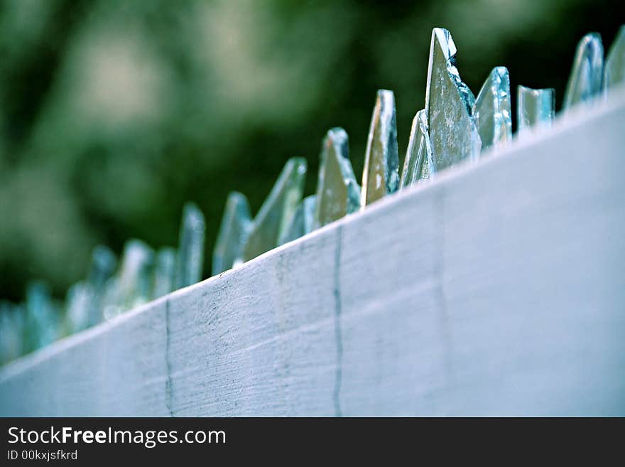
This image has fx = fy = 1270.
From the point at (421, 224) to the broken glass shard at (448, 107) it is 4.6 inches.
The distance between the lens and the broken glass shard at (448, 107) is 29.3 inches.
The distance between the lens and the point at (445, 273) is 25.1 inches.
Relative to the camera, the point at (610, 258) sits at a depth of 22.1 inches.
Looking through the camera, the point at (329, 372) is about 28.8 inches away.
